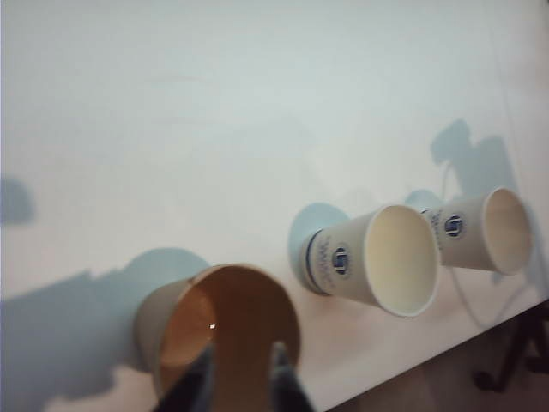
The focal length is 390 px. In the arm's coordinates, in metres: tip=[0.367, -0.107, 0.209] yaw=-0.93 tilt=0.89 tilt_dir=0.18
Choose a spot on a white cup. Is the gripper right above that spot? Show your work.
White cup: at (376, 257)
Where the gripper would land: (157, 337)
Error right in the picture ≈ 0.153 m
Error up in the picture ≈ 0.052 m
Picture right, in the arm's axes = (cos(yaw), sin(yaw)) = (cos(-0.93), sin(-0.93)) = (0.598, -0.802)
Picture up, in the arm's axes = (-sin(yaw), cos(yaw)) = (0.802, 0.598)
Move = error right · picture right + error up · picture up = 0.153 · (0.598, -0.802) + 0.052 · (0.802, 0.598) = (0.133, -0.092) m
New position = tip + move = (0.367, -0.107) + (0.133, -0.092) = (0.500, -0.199) m
Distance to move = √(0.133² + (-0.092)²) = 0.162 m
Lined up (within 0.02 m)? 0.162 ≥ 0.02, so no
